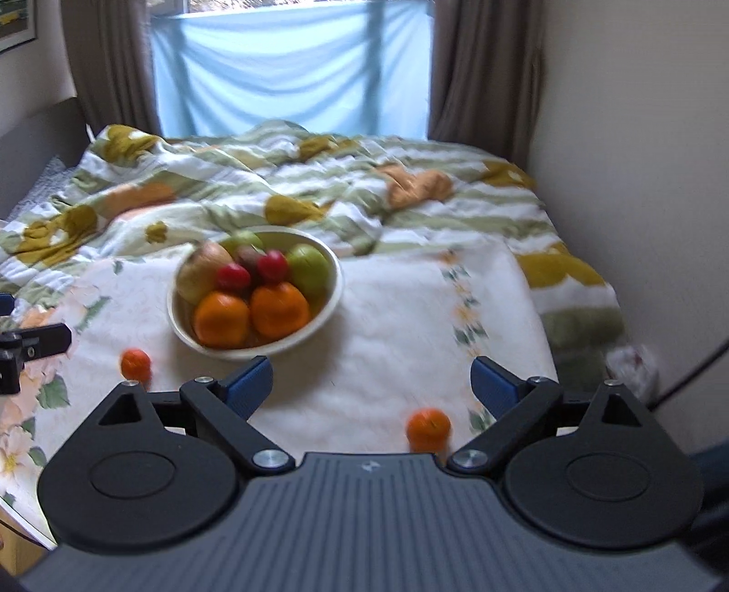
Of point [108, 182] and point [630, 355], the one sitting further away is point [108, 182].
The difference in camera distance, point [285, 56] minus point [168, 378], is 89.8 cm.
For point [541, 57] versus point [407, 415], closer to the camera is point [407, 415].
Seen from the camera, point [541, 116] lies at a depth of 103.8 cm.
